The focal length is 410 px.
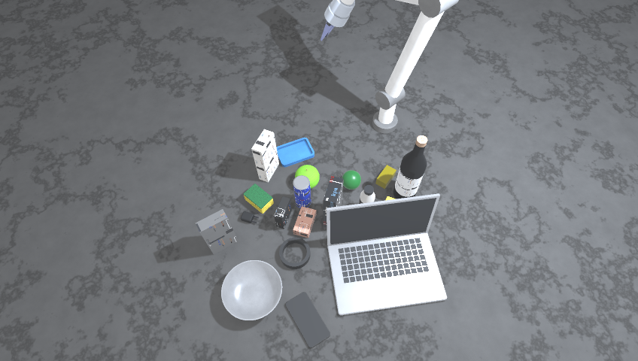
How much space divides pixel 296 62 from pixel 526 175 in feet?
3.306

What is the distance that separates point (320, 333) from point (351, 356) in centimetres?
10.5

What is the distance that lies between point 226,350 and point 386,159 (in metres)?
0.818

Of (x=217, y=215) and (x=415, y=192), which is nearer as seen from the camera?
(x=217, y=215)

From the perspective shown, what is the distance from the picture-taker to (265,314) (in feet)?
3.756

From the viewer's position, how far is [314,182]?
53.65 inches

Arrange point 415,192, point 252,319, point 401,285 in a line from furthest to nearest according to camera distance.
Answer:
1. point 415,192
2. point 401,285
3. point 252,319

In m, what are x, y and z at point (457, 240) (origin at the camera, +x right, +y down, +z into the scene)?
(0.444, 0.192, 1.303)

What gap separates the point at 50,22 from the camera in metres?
1.900

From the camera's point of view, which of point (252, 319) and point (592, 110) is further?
point (592, 110)

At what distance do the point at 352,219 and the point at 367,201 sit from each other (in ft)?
0.368

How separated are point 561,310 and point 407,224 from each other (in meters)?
0.504

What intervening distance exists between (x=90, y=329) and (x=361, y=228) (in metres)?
0.840

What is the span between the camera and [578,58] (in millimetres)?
1734

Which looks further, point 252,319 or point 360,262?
point 360,262

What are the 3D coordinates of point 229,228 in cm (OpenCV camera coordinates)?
(-26.9, 14.3, 121.5)

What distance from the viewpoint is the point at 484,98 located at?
1621 millimetres

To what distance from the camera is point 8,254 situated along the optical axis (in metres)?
1.296

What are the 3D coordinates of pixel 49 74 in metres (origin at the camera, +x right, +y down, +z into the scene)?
(-1.145, -0.452, 1.722)

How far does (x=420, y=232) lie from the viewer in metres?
1.294

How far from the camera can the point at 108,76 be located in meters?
1.711

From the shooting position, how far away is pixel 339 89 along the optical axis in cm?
165.4

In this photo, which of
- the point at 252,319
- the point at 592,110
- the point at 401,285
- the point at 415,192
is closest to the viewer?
the point at 252,319
